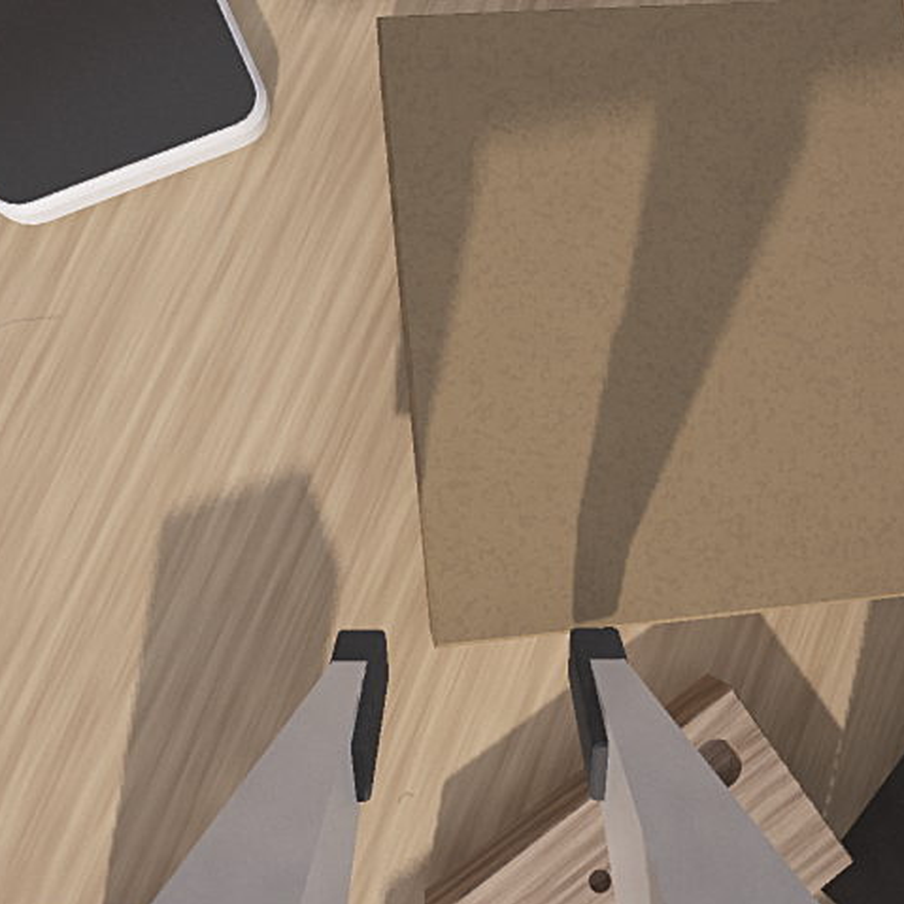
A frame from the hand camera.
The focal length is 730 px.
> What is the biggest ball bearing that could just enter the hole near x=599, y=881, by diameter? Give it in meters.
0.005
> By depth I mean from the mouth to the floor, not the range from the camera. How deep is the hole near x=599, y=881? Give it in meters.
0.003
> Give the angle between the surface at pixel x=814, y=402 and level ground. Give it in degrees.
0
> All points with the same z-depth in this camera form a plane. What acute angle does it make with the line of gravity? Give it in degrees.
84
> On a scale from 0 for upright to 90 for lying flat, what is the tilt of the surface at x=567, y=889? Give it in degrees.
90
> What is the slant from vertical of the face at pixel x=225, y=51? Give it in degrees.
90
